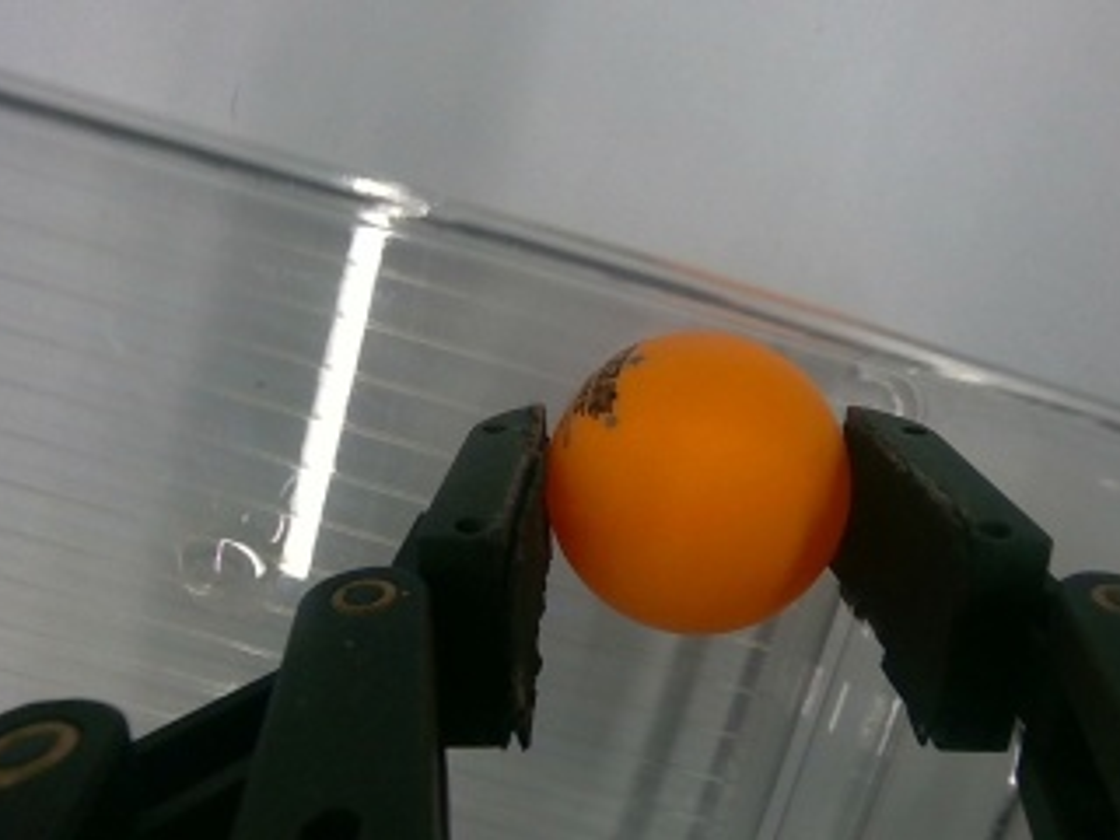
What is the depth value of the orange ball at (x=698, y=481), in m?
Roughly 0.075 meters.
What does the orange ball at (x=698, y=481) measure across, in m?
Roughly 0.033 meters.
